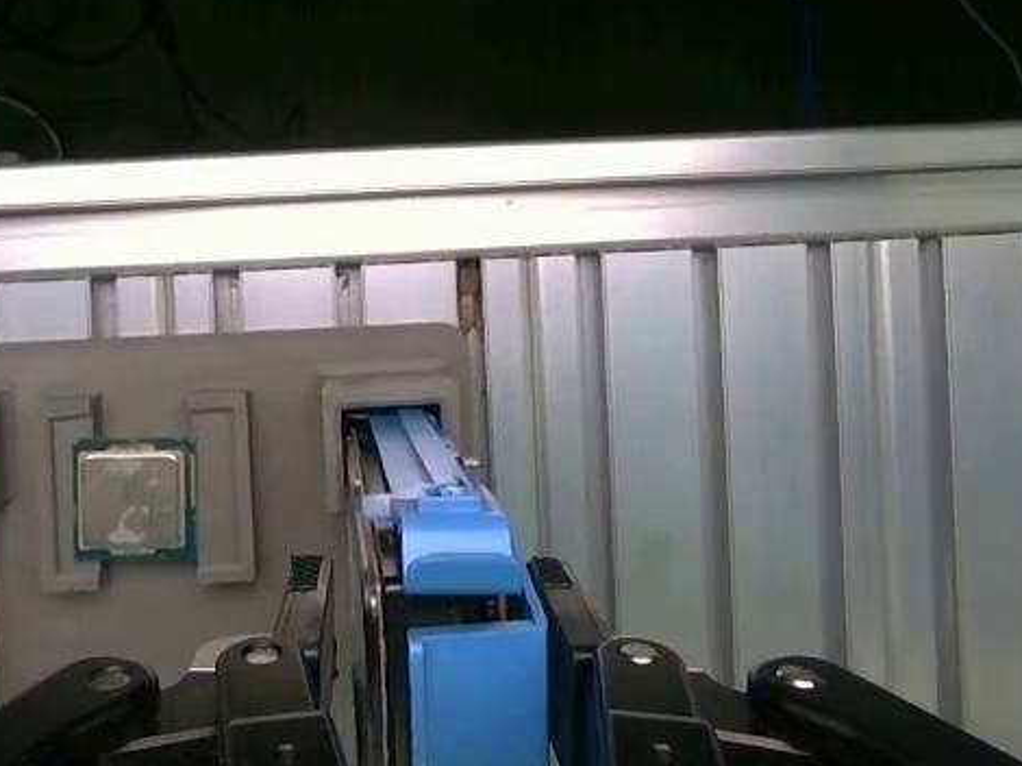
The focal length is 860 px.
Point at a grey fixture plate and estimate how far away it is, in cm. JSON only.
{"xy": [281, 366], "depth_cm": 27.4}
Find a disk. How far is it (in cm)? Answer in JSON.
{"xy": [442, 486], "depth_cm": 16.4}
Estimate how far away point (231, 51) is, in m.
1.109
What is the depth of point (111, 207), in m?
0.280
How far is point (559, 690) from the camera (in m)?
0.115
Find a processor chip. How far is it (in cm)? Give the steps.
Location: (133, 501)
Endpoints: (72, 500), (194, 500)
Span in the image = 194 - 72 = 122 px
True span ≈ 3.7 cm
Depth = focal length × true span / span in the image = 860 × 3.7 / 122 = 26.1 cm
